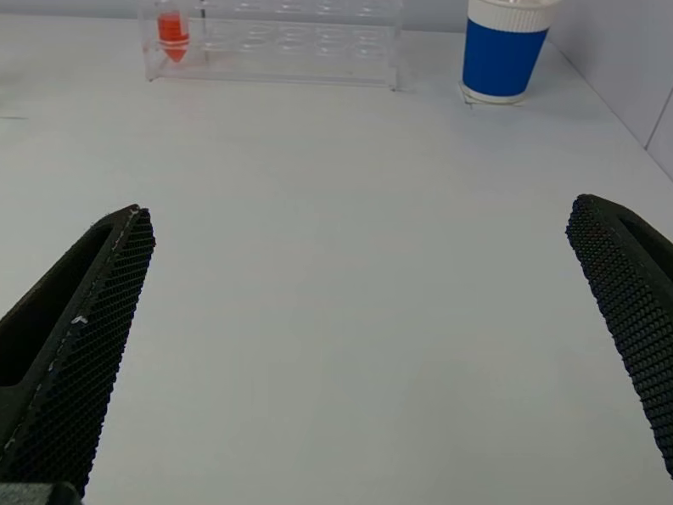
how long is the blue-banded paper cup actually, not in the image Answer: 89 millimeters.
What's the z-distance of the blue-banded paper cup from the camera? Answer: 452 millimeters.
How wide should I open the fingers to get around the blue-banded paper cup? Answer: 63 millimeters.
